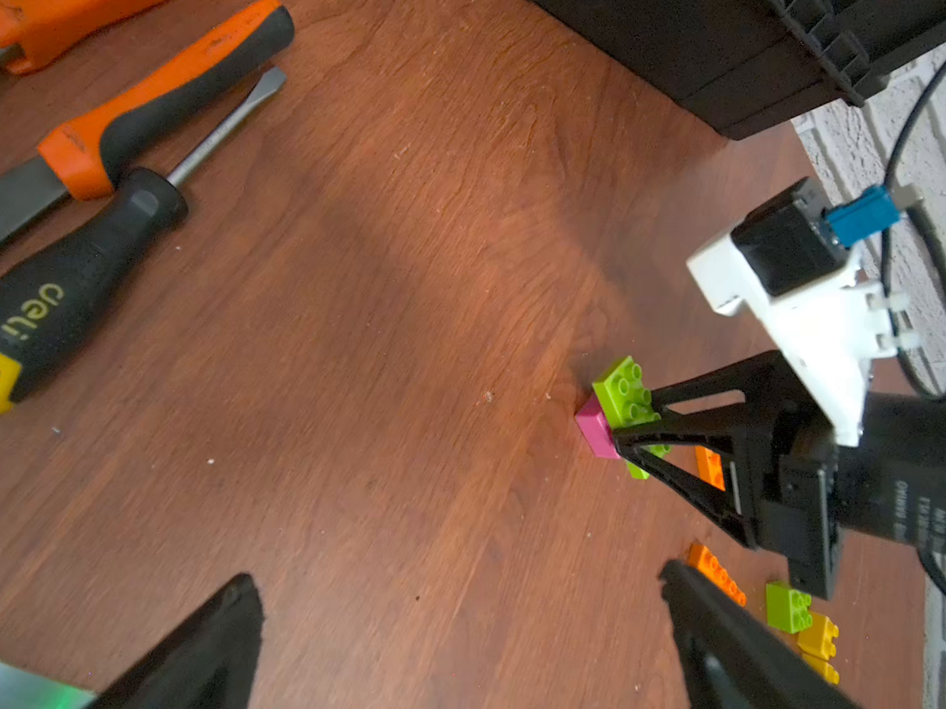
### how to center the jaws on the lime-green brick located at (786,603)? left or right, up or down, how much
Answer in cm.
27.3 cm right, 26.1 cm down

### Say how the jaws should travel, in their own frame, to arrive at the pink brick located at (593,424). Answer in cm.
7.8 cm right, 7.3 cm down, 15.1 cm forward

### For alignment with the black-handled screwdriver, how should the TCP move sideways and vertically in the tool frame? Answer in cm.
12.5 cm left, 4.0 cm up

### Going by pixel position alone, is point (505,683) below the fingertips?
Yes

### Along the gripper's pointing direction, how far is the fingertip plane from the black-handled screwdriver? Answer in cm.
Around 5.0 cm

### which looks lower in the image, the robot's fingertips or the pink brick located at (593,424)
The robot's fingertips

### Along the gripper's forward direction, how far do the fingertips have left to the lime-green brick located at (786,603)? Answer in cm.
Around 16.6 cm

